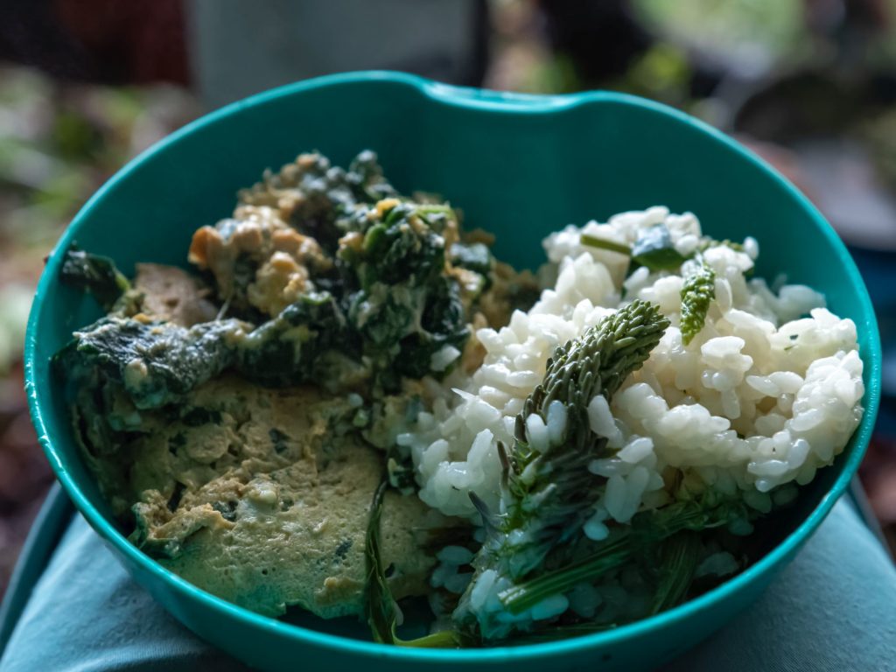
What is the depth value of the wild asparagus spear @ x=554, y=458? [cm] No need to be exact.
24

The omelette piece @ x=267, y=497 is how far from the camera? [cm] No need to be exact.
26

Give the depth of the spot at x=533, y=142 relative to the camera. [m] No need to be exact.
0.32

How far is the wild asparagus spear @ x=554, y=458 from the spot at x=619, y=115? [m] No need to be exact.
0.10

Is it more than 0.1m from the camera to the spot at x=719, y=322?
yes

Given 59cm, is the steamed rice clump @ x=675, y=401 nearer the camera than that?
yes

